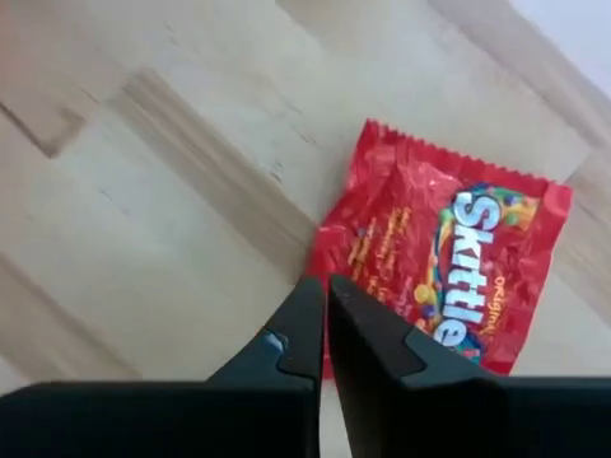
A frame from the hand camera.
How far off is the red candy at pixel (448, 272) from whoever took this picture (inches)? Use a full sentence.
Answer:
The red candy at pixel (448, 272) has a depth from the camera of 5.2 in.
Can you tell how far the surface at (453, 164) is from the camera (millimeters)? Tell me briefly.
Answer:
The depth of the surface at (453, 164) is 133 mm.
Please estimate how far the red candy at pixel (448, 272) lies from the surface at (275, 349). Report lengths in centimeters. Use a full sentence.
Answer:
The distance separating the red candy at pixel (448, 272) and the surface at (275, 349) is roughly 8.3 cm.
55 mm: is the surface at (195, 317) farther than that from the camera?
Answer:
Yes
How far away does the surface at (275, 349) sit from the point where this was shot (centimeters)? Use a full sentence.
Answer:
Seen from the camera, the surface at (275, 349) lies at a depth of 6.5 cm.
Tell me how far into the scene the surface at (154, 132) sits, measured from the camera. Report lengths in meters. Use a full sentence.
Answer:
From the viewpoint of this photo, the surface at (154, 132) is 0.133 m away.
